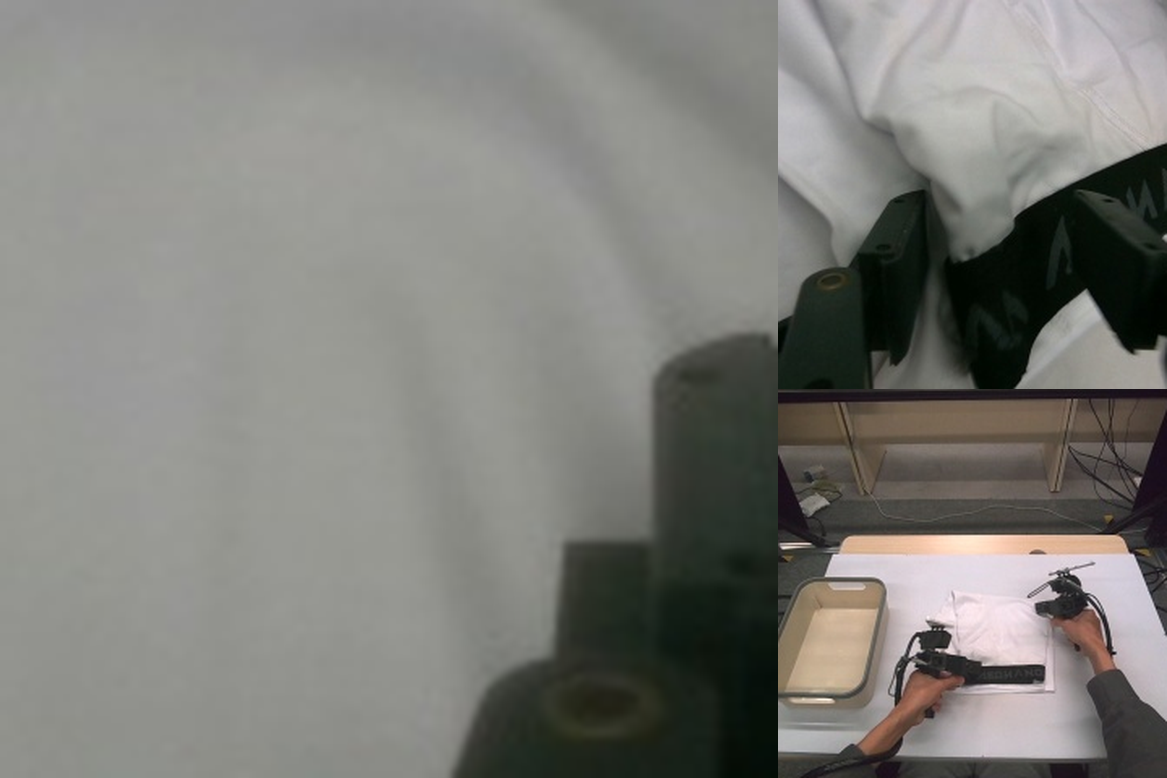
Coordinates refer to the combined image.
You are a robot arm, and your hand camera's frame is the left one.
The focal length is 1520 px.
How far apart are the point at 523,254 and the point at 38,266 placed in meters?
0.051

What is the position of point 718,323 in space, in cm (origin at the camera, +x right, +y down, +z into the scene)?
(2.9, -0.6, 12.9)

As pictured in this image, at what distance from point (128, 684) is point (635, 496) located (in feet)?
0.180

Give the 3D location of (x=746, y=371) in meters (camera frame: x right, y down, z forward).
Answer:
(0.024, -0.001, 0.099)

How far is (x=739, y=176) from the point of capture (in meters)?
0.134

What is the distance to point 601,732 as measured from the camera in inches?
2.67

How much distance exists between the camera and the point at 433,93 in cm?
15.0

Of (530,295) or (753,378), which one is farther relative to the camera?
(530,295)

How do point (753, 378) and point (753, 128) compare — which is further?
point (753, 128)

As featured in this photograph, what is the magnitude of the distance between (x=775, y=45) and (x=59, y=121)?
75mm

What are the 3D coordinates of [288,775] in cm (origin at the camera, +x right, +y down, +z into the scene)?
(-0.7, 2.8, 11.3)

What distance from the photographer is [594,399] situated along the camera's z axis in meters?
0.131

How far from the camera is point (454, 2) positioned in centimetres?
15.3

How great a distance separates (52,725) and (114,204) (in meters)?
0.052

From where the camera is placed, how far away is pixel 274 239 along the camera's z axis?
15.1 cm

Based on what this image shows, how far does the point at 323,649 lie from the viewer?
0.440 ft

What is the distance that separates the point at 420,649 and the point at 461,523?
0.49 inches

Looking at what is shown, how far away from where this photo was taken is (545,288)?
5.41 inches

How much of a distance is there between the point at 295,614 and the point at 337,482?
0.012 metres

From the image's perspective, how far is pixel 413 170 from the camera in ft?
0.485
